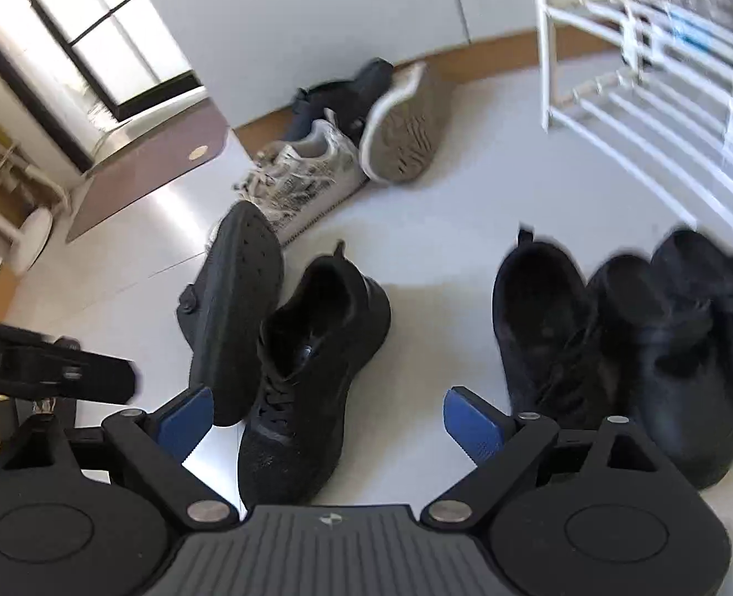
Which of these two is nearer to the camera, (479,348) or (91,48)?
(479,348)

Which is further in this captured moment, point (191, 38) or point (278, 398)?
point (191, 38)

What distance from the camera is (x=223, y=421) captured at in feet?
1.446

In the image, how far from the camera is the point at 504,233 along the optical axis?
518mm

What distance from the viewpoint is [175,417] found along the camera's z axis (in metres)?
0.099

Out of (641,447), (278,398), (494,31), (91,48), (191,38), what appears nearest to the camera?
(641,447)

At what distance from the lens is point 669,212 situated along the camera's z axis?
44.8cm

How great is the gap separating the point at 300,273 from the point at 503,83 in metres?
0.562

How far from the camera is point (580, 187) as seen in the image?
0.521 metres

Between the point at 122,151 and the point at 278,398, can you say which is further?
the point at 122,151

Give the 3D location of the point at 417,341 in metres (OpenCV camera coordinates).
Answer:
(0.060, 0.050, 0.473)

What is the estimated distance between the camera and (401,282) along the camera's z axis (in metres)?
0.526

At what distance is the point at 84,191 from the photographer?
1158mm

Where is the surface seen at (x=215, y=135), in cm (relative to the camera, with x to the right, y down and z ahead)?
(-39.3, -43.0, 97.4)

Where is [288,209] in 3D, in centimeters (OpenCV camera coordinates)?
(-11.9, -13.6, 61.1)

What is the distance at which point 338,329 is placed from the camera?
414 millimetres

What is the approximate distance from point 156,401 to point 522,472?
59.3 cm

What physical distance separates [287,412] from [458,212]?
1.173ft

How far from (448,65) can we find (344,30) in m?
0.217

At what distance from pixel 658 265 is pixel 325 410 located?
1.275 feet

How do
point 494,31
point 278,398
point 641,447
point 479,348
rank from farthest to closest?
point 494,31 > point 479,348 > point 278,398 > point 641,447

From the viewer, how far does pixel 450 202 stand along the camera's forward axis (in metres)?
0.579

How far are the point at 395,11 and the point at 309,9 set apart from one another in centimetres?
15.2
